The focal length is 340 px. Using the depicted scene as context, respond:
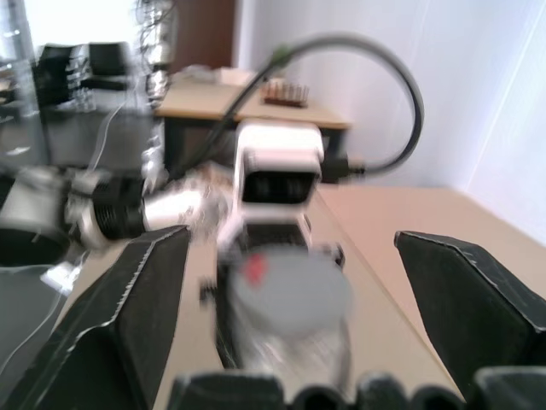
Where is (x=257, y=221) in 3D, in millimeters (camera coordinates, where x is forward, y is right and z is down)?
(203, -7, 10)

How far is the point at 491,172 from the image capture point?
2.495 feet

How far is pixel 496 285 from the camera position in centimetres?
6.5

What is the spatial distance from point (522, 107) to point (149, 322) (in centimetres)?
86.8

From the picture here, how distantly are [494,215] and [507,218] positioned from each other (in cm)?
3.0

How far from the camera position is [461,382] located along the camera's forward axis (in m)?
0.073

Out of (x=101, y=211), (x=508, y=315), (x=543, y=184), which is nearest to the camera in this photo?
(x=508, y=315)

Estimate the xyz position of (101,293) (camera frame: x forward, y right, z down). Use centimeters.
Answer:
(6.3, -3.1, 1.7)

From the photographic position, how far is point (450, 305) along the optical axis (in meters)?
0.078

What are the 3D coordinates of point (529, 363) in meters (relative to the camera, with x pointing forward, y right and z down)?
(0.060, 0.047, 0.028)

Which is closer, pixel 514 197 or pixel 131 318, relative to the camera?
pixel 131 318

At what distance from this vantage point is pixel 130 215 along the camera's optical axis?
10.62 inches

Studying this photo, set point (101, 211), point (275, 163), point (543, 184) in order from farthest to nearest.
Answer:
point (543, 184), point (101, 211), point (275, 163)

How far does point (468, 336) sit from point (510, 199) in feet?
2.619

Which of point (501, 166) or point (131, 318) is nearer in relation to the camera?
point (131, 318)

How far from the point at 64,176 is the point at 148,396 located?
0.827 feet

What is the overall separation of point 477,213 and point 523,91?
26.9cm

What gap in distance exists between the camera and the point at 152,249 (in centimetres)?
7.5

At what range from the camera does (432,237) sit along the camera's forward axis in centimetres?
8.9

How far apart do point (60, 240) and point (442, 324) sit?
27.4cm

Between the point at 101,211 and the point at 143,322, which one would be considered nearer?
the point at 143,322

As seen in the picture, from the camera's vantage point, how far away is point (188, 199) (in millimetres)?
280

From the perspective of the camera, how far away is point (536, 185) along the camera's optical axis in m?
0.663
